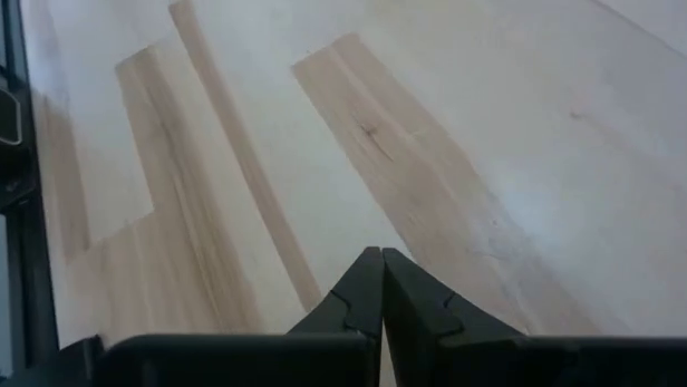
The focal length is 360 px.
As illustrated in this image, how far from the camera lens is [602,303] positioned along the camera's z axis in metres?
0.112

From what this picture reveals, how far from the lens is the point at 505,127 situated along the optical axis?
0.477 feet

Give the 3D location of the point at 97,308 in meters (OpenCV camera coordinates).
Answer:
(-0.103, 0.048, 0.150)

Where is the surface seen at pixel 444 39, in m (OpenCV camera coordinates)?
(0.048, -0.073, 0.172)

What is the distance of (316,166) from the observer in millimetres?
157

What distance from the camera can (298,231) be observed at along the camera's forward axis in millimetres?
146

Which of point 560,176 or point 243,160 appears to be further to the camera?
point 243,160

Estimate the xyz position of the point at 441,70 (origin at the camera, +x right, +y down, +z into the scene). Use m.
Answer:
(0.044, -0.056, 0.164)

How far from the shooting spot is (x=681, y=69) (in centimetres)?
14.0

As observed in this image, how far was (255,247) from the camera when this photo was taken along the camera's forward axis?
0.147 meters

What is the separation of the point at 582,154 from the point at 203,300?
155 millimetres

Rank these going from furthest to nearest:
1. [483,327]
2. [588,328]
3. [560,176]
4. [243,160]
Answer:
[243,160] > [560,176] > [588,328] > [483,327]

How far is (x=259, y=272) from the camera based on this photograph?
14.2cm

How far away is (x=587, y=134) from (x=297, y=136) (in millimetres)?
118

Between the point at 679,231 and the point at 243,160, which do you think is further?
the point at 243,160

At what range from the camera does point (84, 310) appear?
151mm

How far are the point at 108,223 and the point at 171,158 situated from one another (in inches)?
1.60

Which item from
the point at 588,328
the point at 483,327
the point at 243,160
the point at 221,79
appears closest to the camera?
the point at 483,327

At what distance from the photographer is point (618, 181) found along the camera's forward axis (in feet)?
0.417

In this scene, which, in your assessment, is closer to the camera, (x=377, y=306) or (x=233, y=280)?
(x=377, y=306)

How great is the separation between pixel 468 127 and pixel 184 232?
0.129 m

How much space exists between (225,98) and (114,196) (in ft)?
0.235

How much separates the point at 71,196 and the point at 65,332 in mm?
67
